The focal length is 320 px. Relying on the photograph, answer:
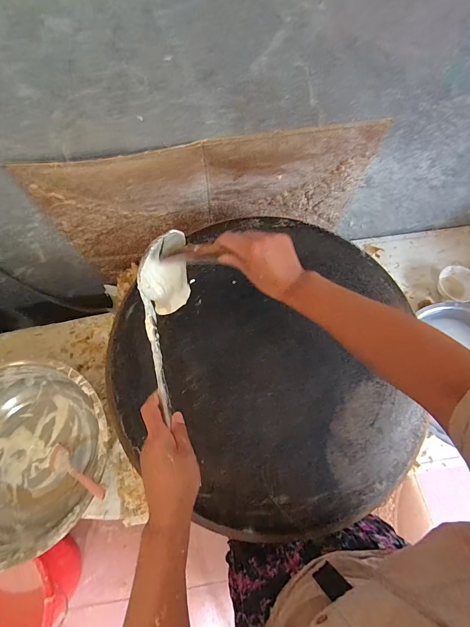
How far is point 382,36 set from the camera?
44.5 cm

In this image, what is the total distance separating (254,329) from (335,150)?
392 mm

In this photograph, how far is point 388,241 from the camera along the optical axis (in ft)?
3.230

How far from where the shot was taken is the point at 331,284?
434 millimetres

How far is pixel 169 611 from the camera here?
1.049 ft

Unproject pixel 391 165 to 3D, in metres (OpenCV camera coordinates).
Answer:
(0.342, -0.324, 0.704)

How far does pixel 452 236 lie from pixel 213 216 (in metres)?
0.739

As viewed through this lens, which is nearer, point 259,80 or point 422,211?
point 259,80

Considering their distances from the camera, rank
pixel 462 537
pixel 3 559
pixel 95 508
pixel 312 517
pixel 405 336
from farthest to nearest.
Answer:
pixel 95 508
pixel 3 559
pixel 312 517
pixel 405 336
pixel 462 537

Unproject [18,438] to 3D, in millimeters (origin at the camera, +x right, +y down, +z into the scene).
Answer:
(-530, 305, 792)

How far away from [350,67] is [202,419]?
58.4 cm

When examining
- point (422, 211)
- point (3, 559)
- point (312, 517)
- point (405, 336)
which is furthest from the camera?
point (422, 211)

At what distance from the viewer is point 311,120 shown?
21.99 inches

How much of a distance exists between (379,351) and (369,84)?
17.17 inches

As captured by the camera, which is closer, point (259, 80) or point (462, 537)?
point (462, 537)

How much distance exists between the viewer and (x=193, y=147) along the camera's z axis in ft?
1.862

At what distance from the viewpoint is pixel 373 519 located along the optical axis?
0.751 m

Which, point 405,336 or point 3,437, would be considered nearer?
point 405,336

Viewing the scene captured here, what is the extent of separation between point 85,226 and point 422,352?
700mm

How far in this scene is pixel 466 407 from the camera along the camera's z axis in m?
0.292

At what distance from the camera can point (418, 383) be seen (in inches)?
13.43

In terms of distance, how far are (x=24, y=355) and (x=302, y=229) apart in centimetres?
73.8

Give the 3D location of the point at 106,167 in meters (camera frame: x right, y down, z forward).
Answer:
(-0.227, -0.257, 0.568)
